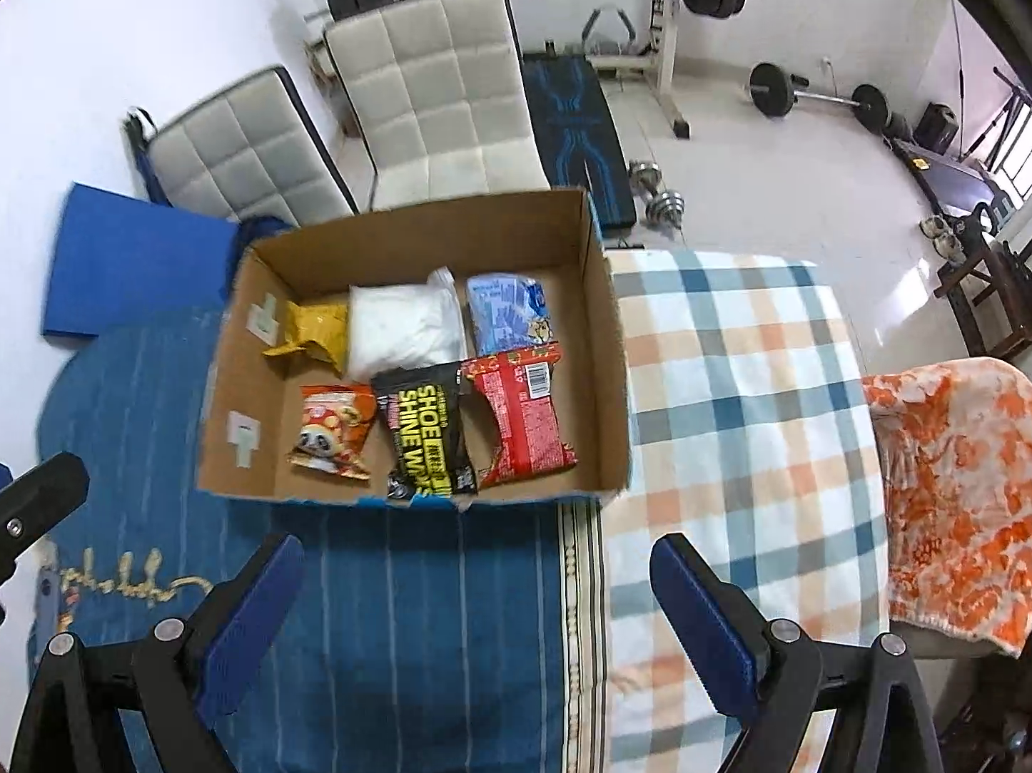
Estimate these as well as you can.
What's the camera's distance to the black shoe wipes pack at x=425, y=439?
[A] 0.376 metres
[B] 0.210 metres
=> [A]
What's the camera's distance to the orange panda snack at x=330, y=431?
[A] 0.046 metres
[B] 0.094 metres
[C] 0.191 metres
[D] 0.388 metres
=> [D]
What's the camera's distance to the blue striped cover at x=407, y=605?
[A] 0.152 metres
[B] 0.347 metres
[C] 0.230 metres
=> [B]
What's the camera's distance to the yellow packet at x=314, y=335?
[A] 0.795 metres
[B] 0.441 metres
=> [B]
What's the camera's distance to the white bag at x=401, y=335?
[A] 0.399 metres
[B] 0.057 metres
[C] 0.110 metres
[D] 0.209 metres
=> [A]
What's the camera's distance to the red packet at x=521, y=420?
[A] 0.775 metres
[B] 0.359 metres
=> [B]
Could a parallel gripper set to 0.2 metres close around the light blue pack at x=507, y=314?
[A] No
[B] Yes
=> [B]
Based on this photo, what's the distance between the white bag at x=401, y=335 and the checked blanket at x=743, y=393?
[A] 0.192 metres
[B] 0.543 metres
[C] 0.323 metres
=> [C]
